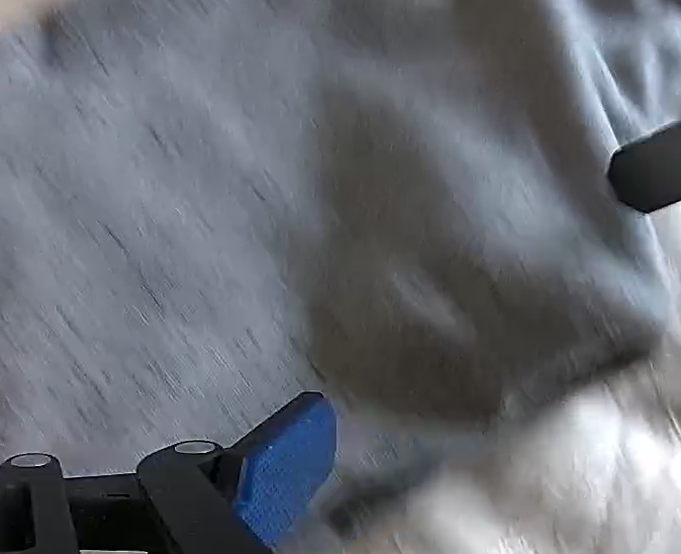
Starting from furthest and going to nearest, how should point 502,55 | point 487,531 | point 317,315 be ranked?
point 502,55 → point 317,315 → point 487,531

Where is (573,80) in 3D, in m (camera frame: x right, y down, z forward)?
(0.071, -0.061, 0.221)

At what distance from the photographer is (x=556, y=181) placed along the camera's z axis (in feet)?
0.678

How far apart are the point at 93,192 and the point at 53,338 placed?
47mm

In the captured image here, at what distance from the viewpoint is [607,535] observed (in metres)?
0.167

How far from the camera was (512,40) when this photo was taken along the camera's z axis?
0.765ft

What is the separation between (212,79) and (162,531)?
6.92 inches

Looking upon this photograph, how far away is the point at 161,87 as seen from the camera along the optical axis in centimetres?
23.8

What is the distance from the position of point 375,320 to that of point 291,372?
26 millimetres

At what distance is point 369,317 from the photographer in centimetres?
19.6

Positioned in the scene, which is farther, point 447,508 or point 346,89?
point 346,89

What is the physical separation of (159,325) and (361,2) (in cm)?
13.0

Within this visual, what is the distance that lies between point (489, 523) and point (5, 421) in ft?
0.424

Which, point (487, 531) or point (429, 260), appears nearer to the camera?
point (487, 531)

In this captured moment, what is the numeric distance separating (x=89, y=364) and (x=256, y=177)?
0.072m

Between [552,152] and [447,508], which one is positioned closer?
[447,508]

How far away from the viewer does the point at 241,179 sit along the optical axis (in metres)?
0.220

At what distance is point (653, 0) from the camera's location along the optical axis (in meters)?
0.237

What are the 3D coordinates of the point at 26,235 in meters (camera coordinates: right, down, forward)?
(-0.096, -0.011, 0.214)

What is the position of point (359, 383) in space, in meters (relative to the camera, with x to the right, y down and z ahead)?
(0.004, 0.027, 0.190)

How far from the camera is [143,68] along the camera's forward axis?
9.52 inches

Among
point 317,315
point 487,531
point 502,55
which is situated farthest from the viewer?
point 502,55

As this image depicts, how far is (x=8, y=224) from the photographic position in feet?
0.709
